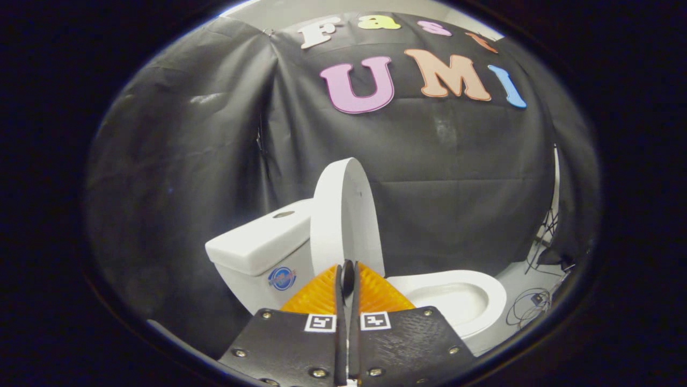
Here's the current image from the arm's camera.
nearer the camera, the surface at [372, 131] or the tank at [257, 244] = the tank at [257, 244]
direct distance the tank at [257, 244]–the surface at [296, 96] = 797 millimeters
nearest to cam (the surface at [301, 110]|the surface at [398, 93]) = the surface at [398, 93]
